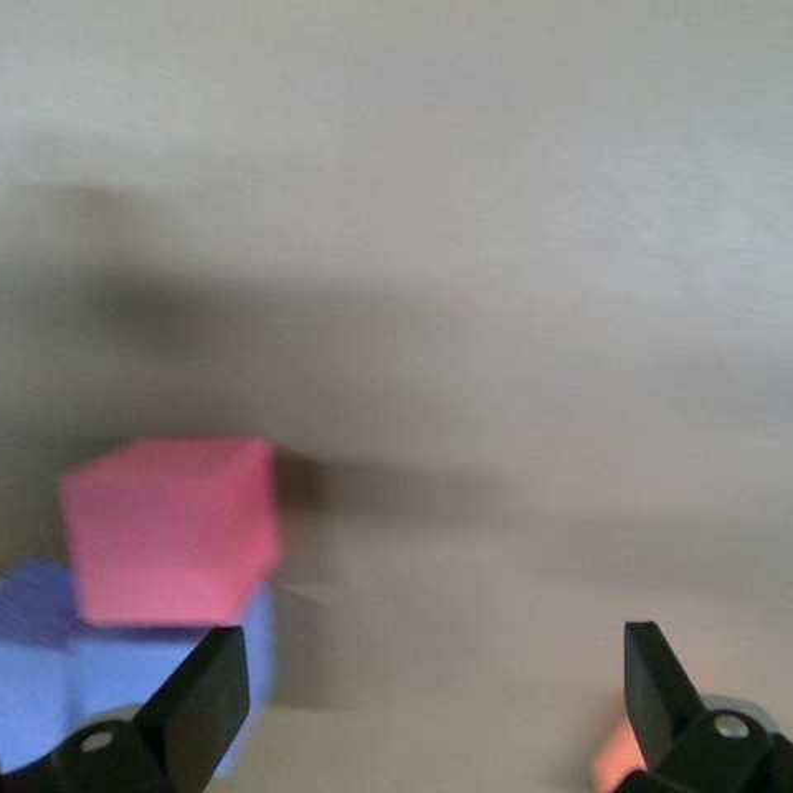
Query: If I nudge the gripper to the left, will it move toward the red block at x=172, y=532? Return a boolean.
Result: true
Query: For avoiding the purple block at x=7, y=636, which lateral direction is correct for the gripper?
Result: right
Query: Should the gripper go down or up in the frame to widen its gap from the purple block at x=7, y=636?
Result: up
Query: Would a 19 cm forward shift leave the gripper's fingertips beyond the purple block at x=7, y=636? Return a boolean.
Result: true
